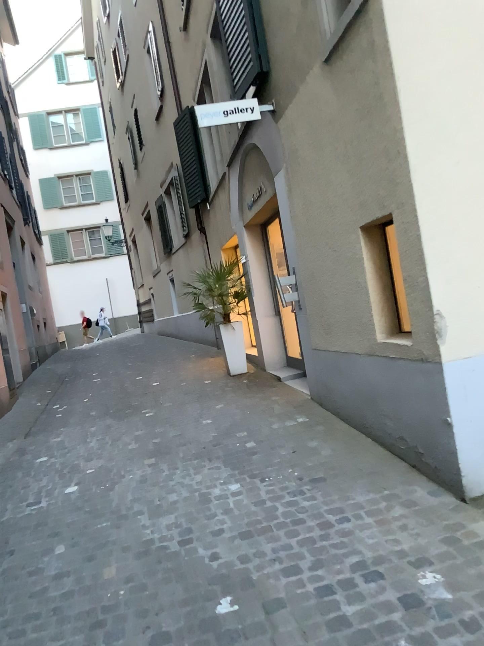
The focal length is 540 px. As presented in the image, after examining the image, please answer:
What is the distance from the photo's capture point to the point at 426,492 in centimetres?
289

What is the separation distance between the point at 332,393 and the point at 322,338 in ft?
1.56

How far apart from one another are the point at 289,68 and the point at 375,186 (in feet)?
5.39

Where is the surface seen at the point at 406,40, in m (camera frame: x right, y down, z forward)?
(0.84, -1.41, 2.76)

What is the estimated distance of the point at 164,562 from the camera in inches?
101

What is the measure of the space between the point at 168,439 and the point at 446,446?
246cm

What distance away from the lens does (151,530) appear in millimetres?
2932

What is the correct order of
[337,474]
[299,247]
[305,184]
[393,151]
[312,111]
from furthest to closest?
[299,247]
[305,184]
[312,111]
[337,474]
[393,151]

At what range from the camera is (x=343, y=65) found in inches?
130

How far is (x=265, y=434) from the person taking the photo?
14.1ft

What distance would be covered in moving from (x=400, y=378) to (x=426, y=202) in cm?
109

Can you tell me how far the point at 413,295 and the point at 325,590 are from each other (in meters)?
1.52

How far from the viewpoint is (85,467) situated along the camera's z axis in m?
4.19

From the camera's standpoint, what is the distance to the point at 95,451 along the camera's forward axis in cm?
454

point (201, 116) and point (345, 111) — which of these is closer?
point (345, 111)

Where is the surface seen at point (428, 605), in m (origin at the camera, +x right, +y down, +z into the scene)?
(0.69, 1.07, 1.99)

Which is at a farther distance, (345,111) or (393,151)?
(345,111)

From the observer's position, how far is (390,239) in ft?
10.6

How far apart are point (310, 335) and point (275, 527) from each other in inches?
94.0

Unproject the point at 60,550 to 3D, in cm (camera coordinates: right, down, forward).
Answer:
(-96, 125, 288)

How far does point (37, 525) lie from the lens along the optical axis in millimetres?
3270

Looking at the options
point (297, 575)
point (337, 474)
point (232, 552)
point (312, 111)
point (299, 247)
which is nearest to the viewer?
point (297, 575)

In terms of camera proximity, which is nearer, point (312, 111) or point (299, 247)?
point (312, 111)
